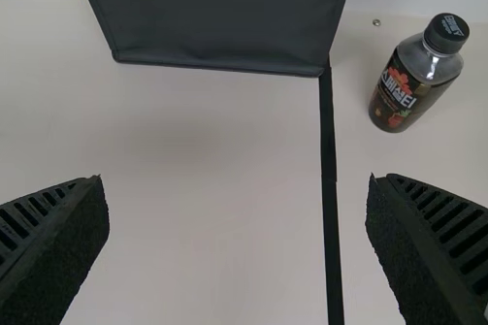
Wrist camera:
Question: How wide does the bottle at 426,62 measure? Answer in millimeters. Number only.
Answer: 70

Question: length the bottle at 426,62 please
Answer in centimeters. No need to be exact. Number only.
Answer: 16

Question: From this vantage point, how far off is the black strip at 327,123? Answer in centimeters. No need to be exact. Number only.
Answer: 51

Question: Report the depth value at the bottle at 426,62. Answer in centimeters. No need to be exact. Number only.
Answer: 39

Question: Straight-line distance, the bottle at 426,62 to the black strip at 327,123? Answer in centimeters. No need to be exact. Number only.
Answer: 15

